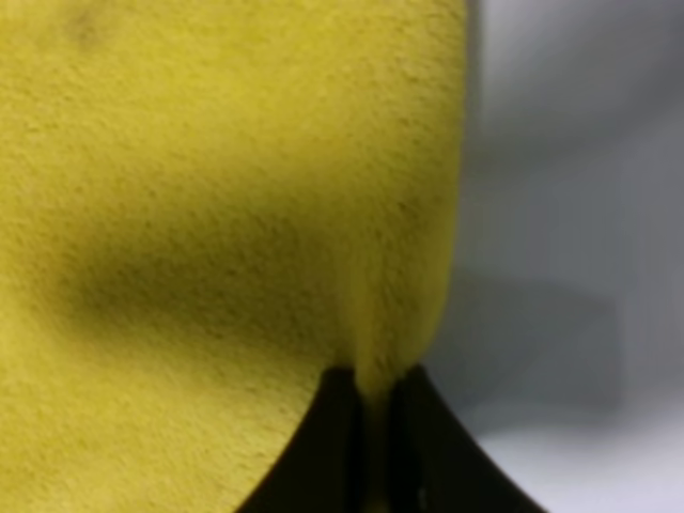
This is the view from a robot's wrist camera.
Operator: Estimate depth: point [406, 120]. A rough figure will do.
Robot: Looks like 11 cm.
Operator: need distance point [663, 73] to point [615, 387]
A rough figure will do.
Robot: I get 5 cm.
Operator: What is the depth value of point [0, 151]? A rough figure will do.
Robot: 13 cm from the camera.
Operator: Calculate the distance from point [102, 261] to point [222, 26]. A rough figure will do.
Robot: Close to 5 cm.
